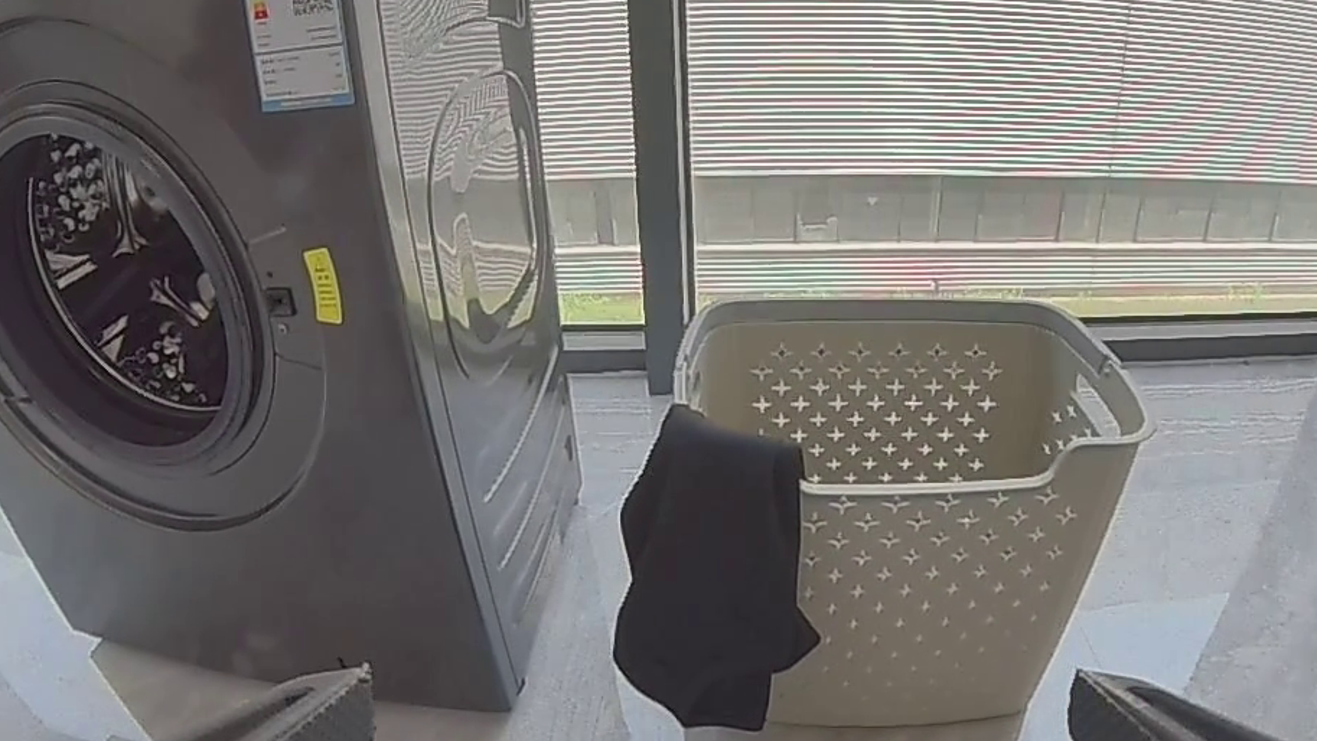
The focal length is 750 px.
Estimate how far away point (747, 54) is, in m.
1.170
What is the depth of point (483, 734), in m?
0.671
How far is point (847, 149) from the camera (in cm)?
123.4
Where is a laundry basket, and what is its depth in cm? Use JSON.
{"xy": [974, 438], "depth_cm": 78.6}
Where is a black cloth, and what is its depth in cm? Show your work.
Pixel: (714, 515)
Edge pixels: (631, 563), (797, 572)
Size in pixels = sqrt((797 - 631)^2 + (572 - 563)^2) = 166 px
Physical size: about 12.6 cm
Distance from the camera = focal length * physical size / size in pixels = 750 * 12.6 / 166 = 56.9 cm
